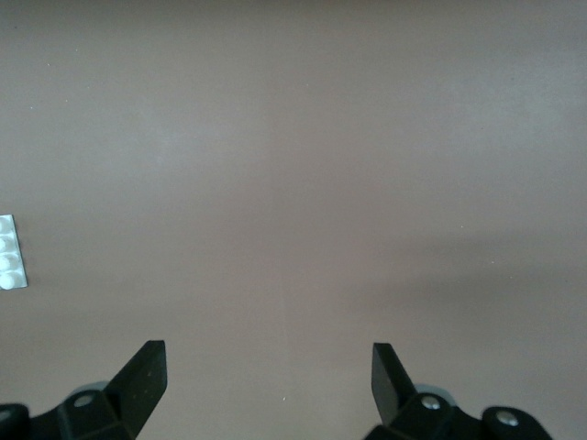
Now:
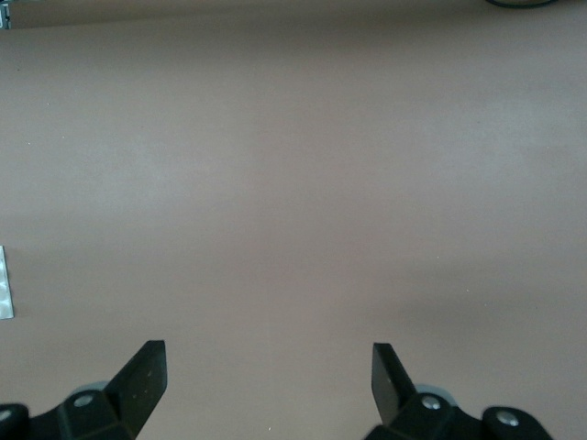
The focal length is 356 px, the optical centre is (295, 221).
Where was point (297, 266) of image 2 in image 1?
[312, 236]
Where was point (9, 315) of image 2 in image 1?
[23, 284]
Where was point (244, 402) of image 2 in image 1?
[258, 373]
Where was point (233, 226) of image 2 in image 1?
[245, 194]
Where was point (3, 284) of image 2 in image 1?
[15, 253]
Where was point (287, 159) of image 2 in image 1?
[302, 122]
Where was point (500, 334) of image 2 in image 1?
[526, 308]
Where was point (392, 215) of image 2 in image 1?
[414, 182]
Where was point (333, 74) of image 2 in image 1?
[352, 27]
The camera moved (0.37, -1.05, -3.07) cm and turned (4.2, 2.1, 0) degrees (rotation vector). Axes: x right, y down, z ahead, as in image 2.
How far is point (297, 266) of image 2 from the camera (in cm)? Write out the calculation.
Same point in image 1: (312, 236)
Lens distortion: small
Corrected for the turn = (312, 236) rotated by (-4.2, -2.1, 0) degrees = (299, 262)
Disparity in y = 262 - 266 = -4 px, too small to triangulate
Estimated depth ≈ 61.2 cm
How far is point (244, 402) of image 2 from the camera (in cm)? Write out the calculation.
Same point in image 1: (258, 373)
Lens distortion: small
Corrected for the turn = (258, 373) rotated by (-4.2, -2.1, 0) degrees = (243, 406)
Disparity in y = 406 - 402 = 4 px, too small to triangulate
Estimated depth ≈ 62.4 cm
